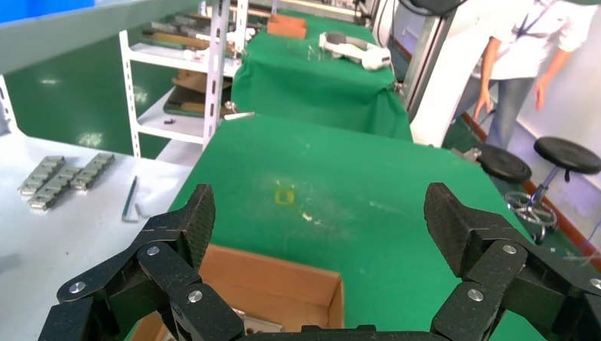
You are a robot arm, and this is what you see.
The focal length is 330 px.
<question>Estimate how far from the lens the point at (426, 31) is.
(A) 0.5 meters (B) 0.3 meters (C) 0.9 meters (D) 1.7 meters</question>
<answer>D</answer>
<question>camera to the point at (468, 39) distance pls
(A) 2.8 meters (B) 1.5 meters</question>
<answer>B</answer>
<question>Tell me whether the point at (236, 101) is closer to the camera than the point at (297, 20).
(A) Yes (B) No</question>
<answer>A</answer>
<question>how far is the point at (426, 31) from the point at (468, 39) in real life
Answer in m. Round it.</question>
<answer>0.2 meters</answer>
<question>Which one is more distant from the lens: the point at (572, 246) or the point at (198, 110)?
(A) the point at (572, 246) (B) the point at (198, 110)</question>
<answer>A</answer>
<question>What's the camera depth reading for the point at (59, 122)?
(A) 3.2 meters (B) 2.0 meters</question>
<answer>B</answer>
<question>What's the spatial distance between the point at (59, 122) and the point at (198, 110)?
(A) 1.1 meters (B) 0.6 meters</question>
<answer>A</answer>
